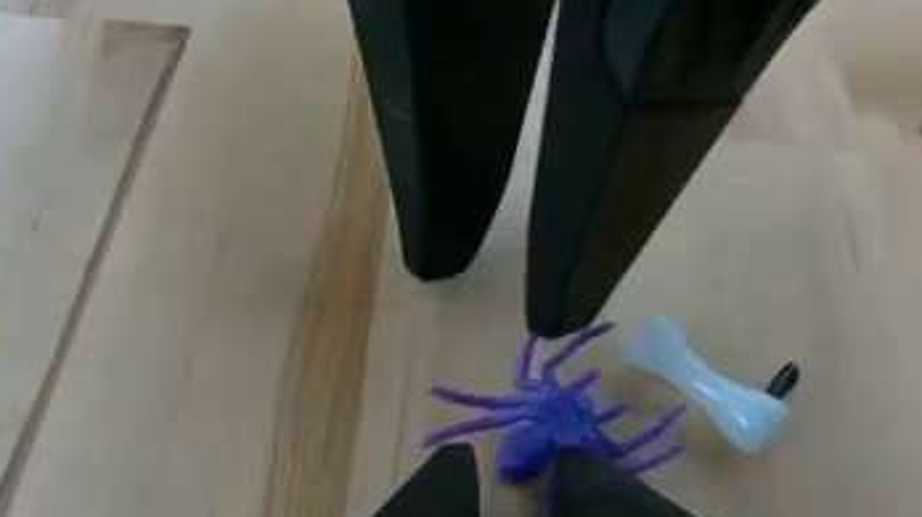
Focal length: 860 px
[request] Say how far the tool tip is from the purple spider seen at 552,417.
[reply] Around 0.6 inches, I'd say.
